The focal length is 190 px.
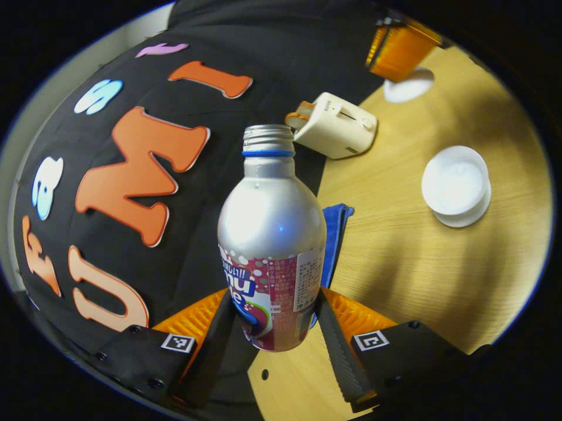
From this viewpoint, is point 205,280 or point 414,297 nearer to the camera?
point 414,297

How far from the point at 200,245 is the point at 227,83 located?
0.54m

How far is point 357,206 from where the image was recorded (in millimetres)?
332

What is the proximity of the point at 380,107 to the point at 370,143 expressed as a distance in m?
0.14

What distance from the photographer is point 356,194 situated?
13.68 inches

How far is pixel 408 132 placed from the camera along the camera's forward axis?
9.56 inches

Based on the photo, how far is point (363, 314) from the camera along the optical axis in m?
0.09

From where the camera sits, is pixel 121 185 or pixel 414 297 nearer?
pixel 414 297

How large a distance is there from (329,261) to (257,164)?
0.948ft

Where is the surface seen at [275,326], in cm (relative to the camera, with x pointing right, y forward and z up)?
(-0.2, 9.7, -8.3)

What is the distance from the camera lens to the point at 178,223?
0.36m

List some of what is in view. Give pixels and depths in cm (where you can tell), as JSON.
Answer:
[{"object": "white teacup", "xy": [456, 183]}, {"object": "silver water bottle", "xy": [273, 234]}, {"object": "wooden table", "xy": [401, 258], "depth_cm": 18.8}]

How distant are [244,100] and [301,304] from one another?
57.5cm

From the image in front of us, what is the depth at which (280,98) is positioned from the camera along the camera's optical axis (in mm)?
501

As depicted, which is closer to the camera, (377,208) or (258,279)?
(258,279)

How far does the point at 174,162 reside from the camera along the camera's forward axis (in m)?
0.36

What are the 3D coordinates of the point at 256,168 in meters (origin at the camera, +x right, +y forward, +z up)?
(-0.012, 0.088, 0.023)

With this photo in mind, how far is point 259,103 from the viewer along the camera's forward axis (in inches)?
18.76
